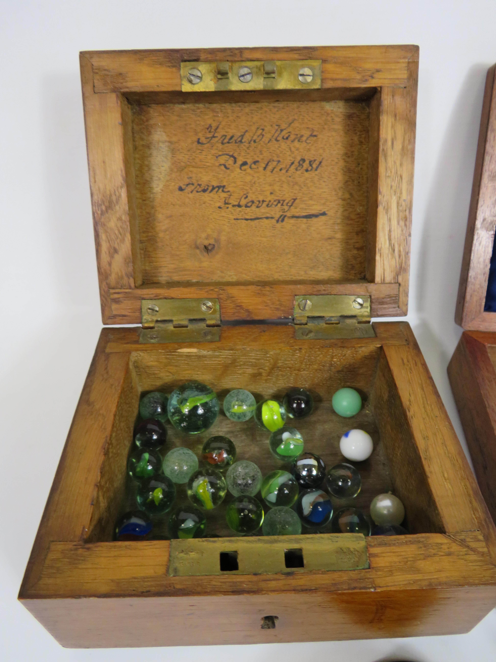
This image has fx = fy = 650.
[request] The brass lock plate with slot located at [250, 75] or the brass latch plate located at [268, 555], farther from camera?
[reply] the brass lock plate with slot
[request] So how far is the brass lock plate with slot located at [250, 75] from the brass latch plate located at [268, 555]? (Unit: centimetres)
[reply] around 20.9 centimeters
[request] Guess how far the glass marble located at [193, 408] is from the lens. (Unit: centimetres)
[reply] around 30.9 centimeters
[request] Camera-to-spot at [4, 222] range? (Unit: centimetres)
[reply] around 35.9 centimeters
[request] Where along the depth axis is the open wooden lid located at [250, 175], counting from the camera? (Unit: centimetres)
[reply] around 32.8 centimeters
